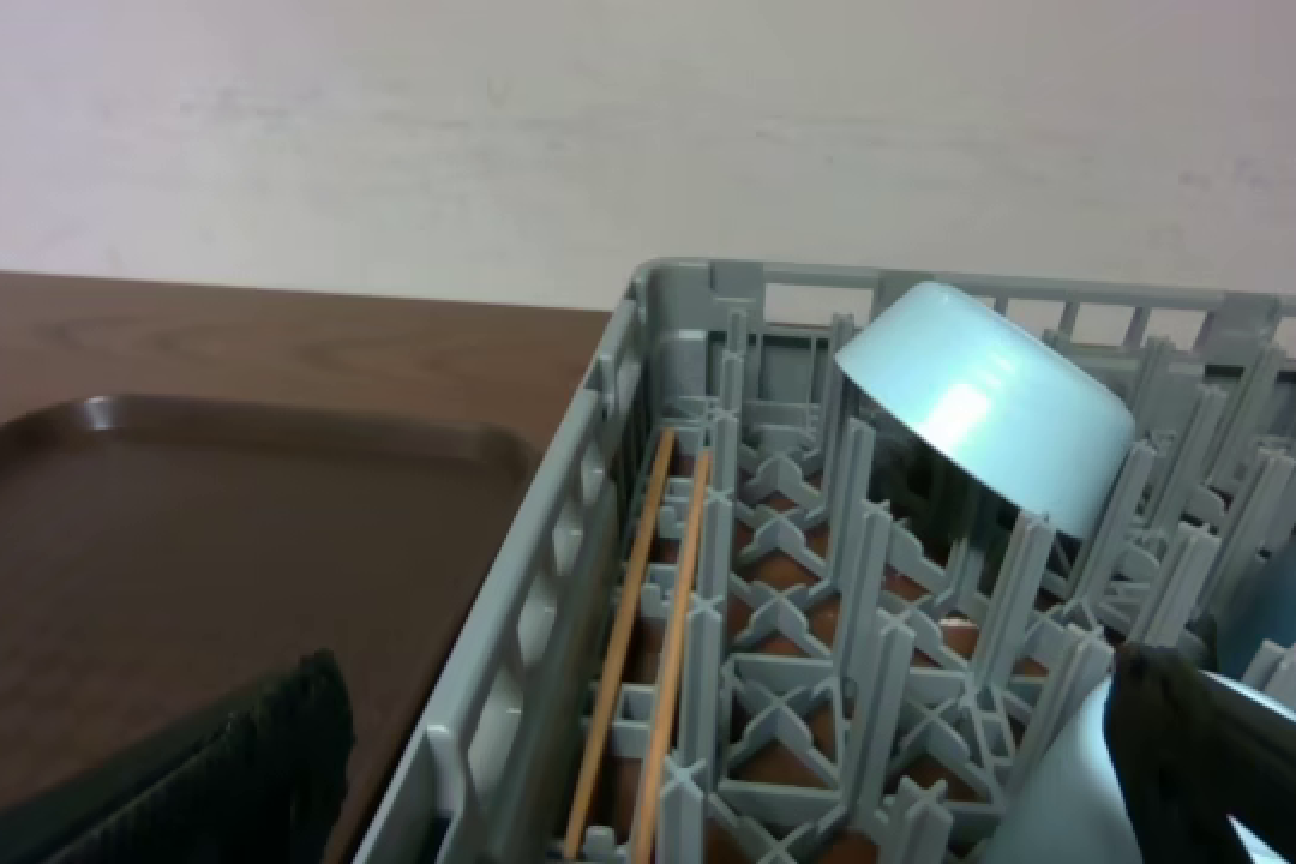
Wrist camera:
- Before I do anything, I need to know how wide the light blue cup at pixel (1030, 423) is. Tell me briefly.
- That'd be about 2.0 inches.
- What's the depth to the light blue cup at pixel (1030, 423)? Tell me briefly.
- It's about 10.1 inches away.
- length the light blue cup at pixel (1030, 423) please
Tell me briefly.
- 4.0 inches end to end.
